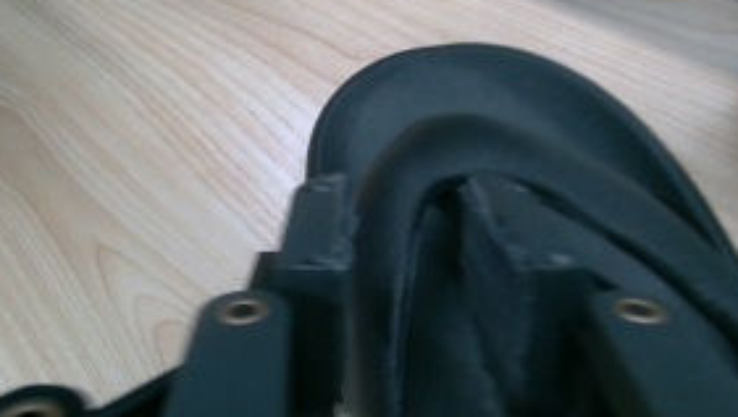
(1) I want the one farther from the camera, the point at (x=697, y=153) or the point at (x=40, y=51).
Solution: point at (x=40, y=51)
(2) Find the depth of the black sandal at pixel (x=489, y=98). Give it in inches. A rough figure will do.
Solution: 7
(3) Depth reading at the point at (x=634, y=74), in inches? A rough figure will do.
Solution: 8
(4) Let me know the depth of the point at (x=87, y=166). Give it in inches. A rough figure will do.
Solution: 10
